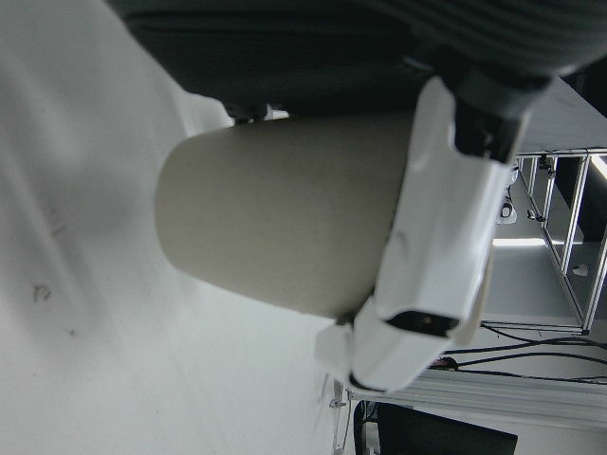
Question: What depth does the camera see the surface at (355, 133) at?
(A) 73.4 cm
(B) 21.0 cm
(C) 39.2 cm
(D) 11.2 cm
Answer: D

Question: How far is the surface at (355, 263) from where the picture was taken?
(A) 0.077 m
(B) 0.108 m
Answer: B

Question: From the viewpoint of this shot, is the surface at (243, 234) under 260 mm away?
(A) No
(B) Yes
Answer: B

